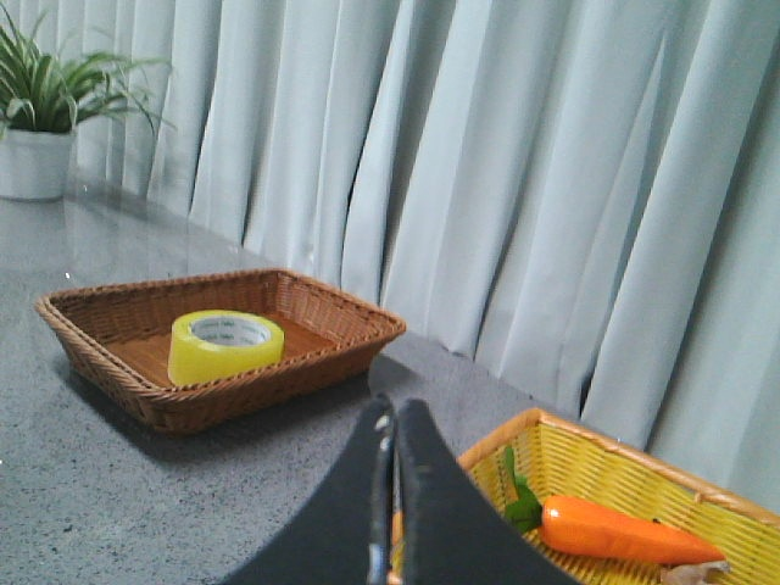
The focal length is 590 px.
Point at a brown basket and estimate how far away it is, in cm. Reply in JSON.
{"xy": [112, 329], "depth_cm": 64.3}
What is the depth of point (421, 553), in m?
0.068
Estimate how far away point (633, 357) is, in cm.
66.8
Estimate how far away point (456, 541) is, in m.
0.069
